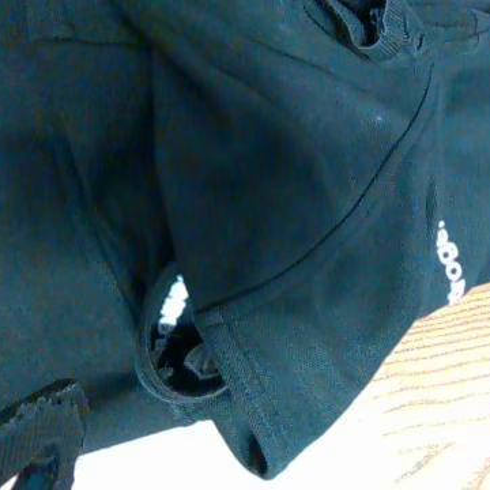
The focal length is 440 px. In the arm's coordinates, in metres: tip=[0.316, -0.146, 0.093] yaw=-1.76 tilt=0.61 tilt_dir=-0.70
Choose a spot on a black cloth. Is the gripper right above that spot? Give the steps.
Black cloth: at (70, 172)
Spot straight below the gripper: (217, 339)
Offset right in the image ~ -0.060 m
Offset up in the image ~ 0.069 m
Image right, in the arm's axes = (cos(yaw), sin(yaw)) = (cos(-1.76), sin(-1.76)) = (-0.188, -0.982)
Image up, in the arm's axes = (-sin(yaw), cos(yaw)) = (0.982, -0.188)
Move = offset right * image right + offset up * image up = -0.060 * (-0.188, -0.982) + 0.069 * (0.982, -0.188) = (0.079, 0.046) m
Goal = tip + move = (0.316, -0.146) + (0.079, 0.046) = (0.395, -0.100) m
Length of the move = sqrt(0.079**2 + 0.046**2) = 0.091 m
Lined up (within 0.02 m)? 0.091 >= 0.02, so no
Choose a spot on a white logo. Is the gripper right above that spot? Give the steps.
White logo: at (448, 251)
Spot straight below the gripper: (217, 339)
Offset right in the image ~ 0.107 m
Offset up in the image ~ 0.041 m
Image right, in the arm's axes = (cos(yaw), sin(yaw)) = (cos(-1.76), sin(-1.76)) = (-0.188, -0.982)
Image up, in the arm's axes = (-sin(yaw), cos(yaw)) = (0.982, -0.188)
Move = offset right * image right + offset up * image up = 0.107 * (-0.188, -0.982) + 0.041 * (0.982, -0.188) = (0.020, -0.113) m
Goal = tip + move = (0.316, -0.146) + (0.020, -0.113) = (0.336, -0.259) m
Length of the move = sqrt(0.020**2 + (-0.113)**2) = 0.115 m
Lined up (within 0.02 m)? 0.115 >= 0.02, so no
